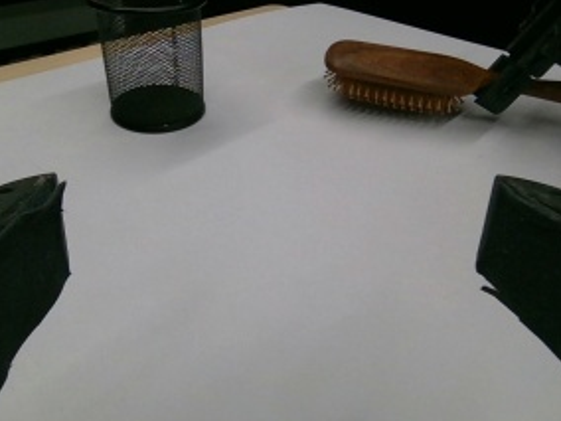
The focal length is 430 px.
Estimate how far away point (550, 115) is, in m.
0.404
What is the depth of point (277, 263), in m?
0.243
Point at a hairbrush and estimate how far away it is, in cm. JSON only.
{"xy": [388, 76], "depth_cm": 36.0}
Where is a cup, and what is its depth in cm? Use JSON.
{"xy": [135, 54], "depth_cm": 31.4}
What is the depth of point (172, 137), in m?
0.351
